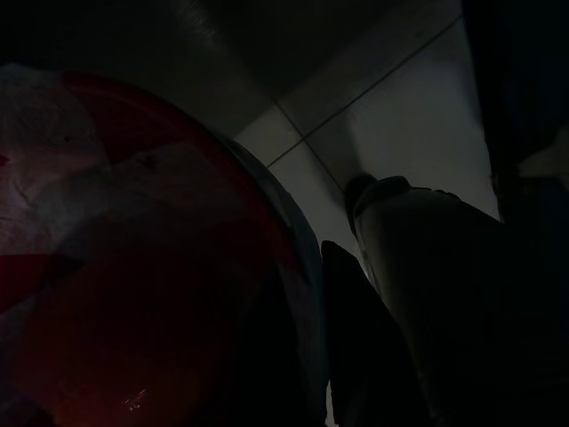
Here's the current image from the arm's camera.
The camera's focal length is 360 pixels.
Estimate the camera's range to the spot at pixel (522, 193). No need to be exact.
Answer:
0.61 m
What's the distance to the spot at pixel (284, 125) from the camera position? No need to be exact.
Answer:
0.63 m
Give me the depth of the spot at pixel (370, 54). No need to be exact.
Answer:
0.59 m
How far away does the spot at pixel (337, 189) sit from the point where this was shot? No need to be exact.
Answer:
0.66 m
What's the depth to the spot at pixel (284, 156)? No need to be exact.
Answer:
0.65 m
